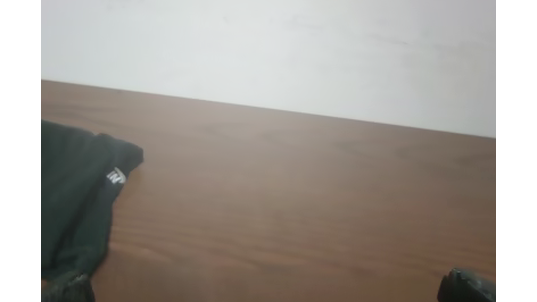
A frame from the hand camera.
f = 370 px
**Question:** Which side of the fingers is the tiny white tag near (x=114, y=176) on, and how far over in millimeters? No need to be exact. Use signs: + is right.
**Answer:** -157

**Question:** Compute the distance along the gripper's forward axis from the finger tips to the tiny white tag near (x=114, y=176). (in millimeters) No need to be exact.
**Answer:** 257

